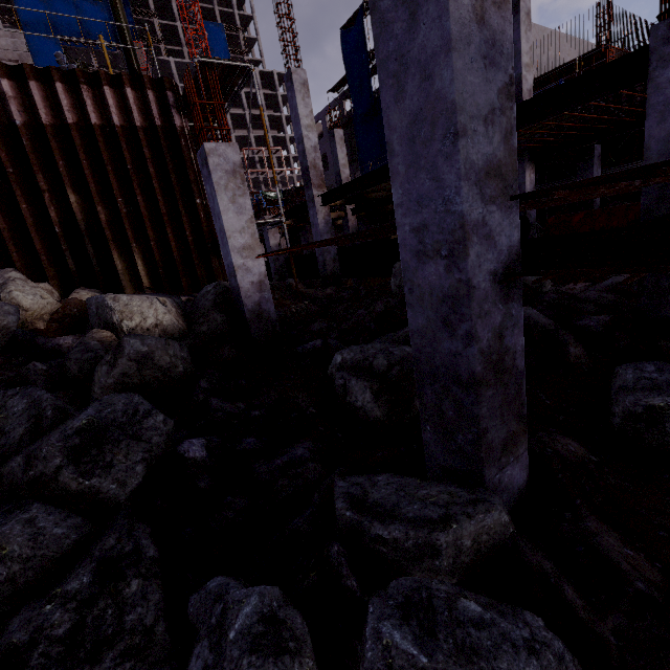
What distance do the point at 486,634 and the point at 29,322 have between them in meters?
8.62

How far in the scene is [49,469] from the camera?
8.69 ft

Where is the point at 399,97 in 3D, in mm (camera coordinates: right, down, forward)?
(426, -1568, 2215)

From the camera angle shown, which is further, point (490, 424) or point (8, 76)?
point (8, 76)

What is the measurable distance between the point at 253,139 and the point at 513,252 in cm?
7898

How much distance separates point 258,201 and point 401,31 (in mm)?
39000

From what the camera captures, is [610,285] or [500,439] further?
[610,285]

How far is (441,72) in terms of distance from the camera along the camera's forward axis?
1933 mm

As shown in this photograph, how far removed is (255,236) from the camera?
6402mm

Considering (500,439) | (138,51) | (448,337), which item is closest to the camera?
(448,337)

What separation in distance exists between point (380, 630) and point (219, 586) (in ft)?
3.91

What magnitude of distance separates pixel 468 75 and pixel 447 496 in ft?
8.67

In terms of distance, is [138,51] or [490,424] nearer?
[490,424]

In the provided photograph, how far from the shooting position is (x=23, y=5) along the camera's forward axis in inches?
1983

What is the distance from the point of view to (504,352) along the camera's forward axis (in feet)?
8.12

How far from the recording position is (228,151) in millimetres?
5961

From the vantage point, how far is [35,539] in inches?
88.4

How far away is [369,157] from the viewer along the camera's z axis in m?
36.0

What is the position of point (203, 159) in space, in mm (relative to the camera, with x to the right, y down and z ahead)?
(-2341, -3124, 5969)

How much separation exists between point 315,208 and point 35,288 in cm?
869

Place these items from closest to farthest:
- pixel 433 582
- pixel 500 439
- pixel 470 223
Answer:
1. pixel 433 582
2. pixel 470 223
3. pixel 500 439

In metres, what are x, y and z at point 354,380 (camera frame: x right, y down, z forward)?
(0.26, 0.60, 4.42)

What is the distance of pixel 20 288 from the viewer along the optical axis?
21.6ft
